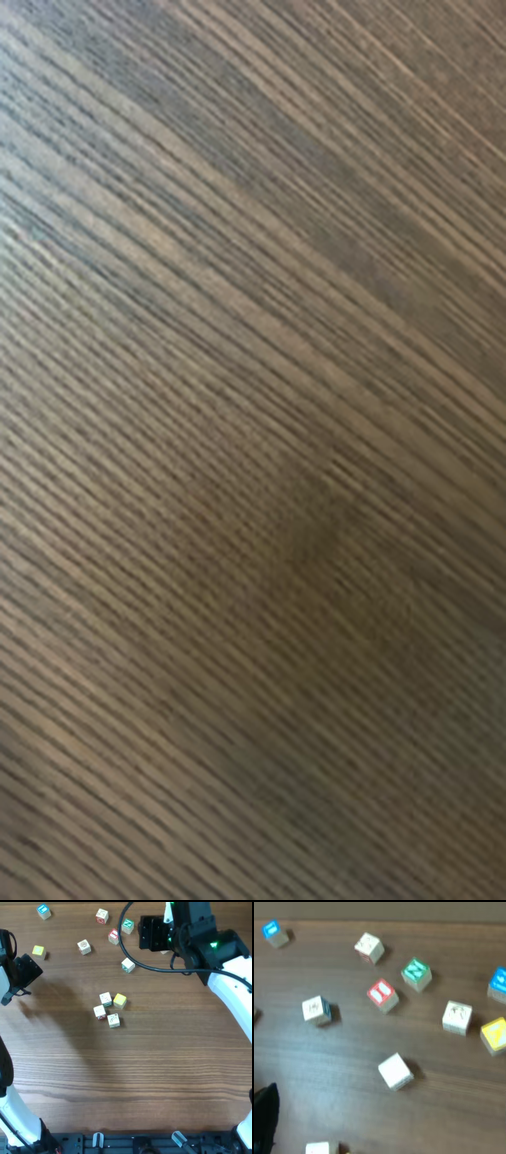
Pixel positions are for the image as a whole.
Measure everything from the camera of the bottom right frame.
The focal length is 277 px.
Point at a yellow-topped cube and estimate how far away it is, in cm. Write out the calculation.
Position in the image: (497, 1035)
Edge pixels: (490, 1021), (504, 1050)
Apparent size = √((504 − 490)² + (1050 − 1021)²) = 32 px
Physical size ≈ 3.7 cm
Distance from the camera = focal length × physical size ÷ apparent size = 277 × 3.7 ÷ 32 = 32.0 cm
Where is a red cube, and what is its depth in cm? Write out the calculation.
Position in the image: (382, 994)
Edge pixels: (373, 985), (394, 1006)
Apparent size = √((394 − 373)² + (1006 − 985)²) = 30 px
Physical size ≈ 4.3 cm
Distance from the camera = focal length × physical size ÷ apparent size = 277 × 4.3 ÷ 30 = 39.7 cm
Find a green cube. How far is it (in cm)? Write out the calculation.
Position in the image: (417, 974)
Edge pixels: (406, 965), (428, 983)
Apparent size = √((428 − 406)² + (983 − 965)²) = 28 px
Physical size ≈ 4.0 cm
Distance from the camera = focal length × physical size ÷ apparent size = 277 × 4.0 ÷ 28 = 39.6 cm
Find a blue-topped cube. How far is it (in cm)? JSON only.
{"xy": [504, 983], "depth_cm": 34.2}
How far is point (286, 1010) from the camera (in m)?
0.444
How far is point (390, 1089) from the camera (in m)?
0.355
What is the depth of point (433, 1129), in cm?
32.5
